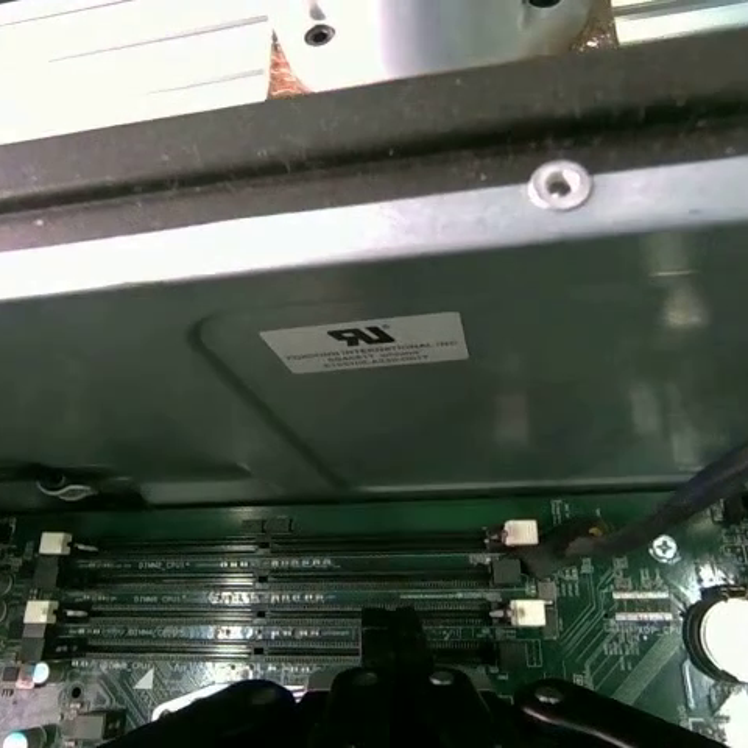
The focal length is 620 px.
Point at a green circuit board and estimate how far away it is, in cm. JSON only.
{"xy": [189, 600], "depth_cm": 18.7}
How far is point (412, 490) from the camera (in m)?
0.183
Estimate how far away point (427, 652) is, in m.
0.118
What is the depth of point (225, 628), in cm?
18.3
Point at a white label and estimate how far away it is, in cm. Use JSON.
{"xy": [424, 338], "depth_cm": 9.1}
